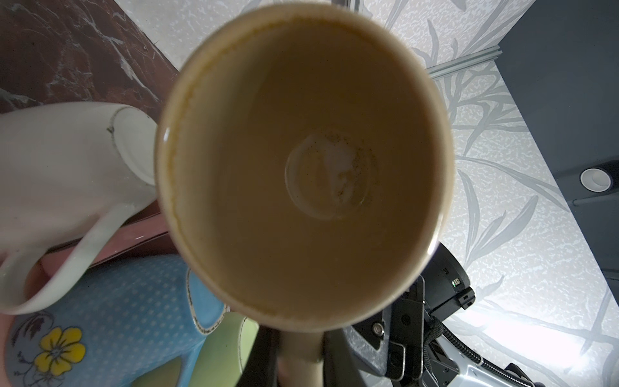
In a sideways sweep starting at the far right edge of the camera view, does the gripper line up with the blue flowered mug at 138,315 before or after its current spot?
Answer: After.
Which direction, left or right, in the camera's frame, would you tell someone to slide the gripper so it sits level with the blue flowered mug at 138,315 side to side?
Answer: Left.
